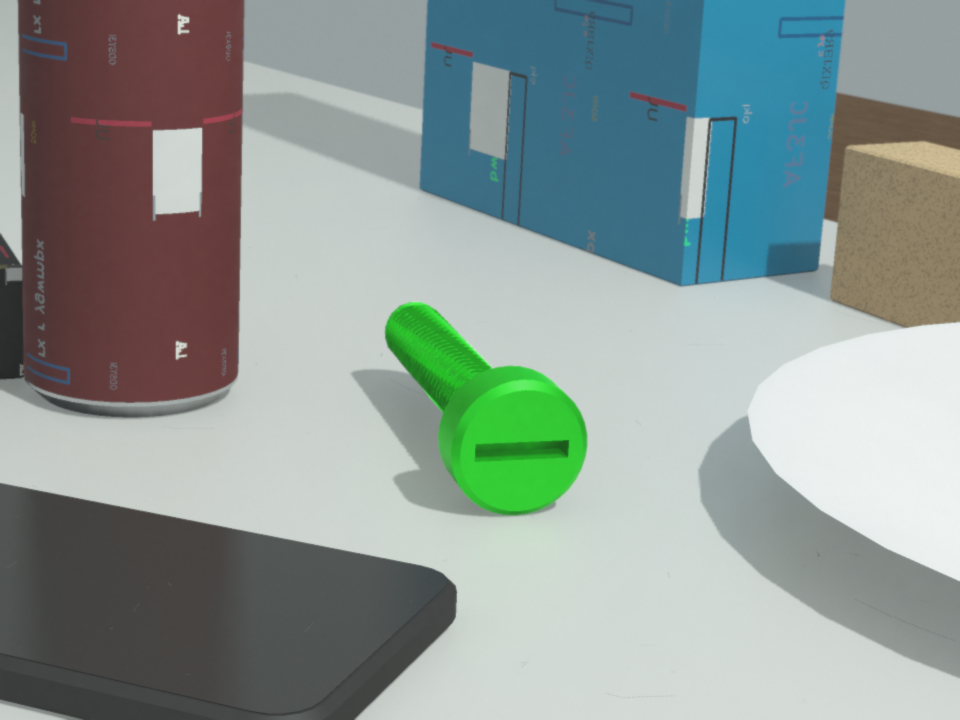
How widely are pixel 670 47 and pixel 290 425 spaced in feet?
0.701

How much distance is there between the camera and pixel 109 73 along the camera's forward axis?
1.445 ft

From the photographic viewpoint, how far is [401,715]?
324 mm

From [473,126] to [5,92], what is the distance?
12.51 inches

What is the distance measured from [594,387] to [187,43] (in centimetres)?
14.3

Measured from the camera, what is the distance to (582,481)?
1.444ft

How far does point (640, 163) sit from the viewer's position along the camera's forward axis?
2.079 ft

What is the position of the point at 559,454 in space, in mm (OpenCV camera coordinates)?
(17, 20, 416)

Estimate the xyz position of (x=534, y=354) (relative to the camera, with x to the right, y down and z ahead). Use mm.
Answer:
(15, -2, 539)

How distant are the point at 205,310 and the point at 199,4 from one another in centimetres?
7.3

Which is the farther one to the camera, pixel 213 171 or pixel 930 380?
pixel 930 380

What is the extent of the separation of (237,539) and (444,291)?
0.782 feet

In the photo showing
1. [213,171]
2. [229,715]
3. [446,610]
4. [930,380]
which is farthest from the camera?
[930,380]

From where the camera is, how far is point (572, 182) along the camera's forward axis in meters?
0.667

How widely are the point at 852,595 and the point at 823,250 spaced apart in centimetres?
31.9

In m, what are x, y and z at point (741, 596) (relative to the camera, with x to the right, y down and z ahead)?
(0.051, 0.046, 0.380)

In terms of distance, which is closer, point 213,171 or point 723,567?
point 723,567

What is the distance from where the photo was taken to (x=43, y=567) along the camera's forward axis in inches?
14.00

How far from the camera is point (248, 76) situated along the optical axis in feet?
3.371

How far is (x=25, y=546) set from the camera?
1.197ft

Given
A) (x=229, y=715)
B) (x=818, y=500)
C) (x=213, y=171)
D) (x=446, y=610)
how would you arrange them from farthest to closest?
(x=213, y=171) > (x=818, y=500) > (x=446, y=610) > (x=229, y=715)

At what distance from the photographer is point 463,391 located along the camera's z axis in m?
0.414
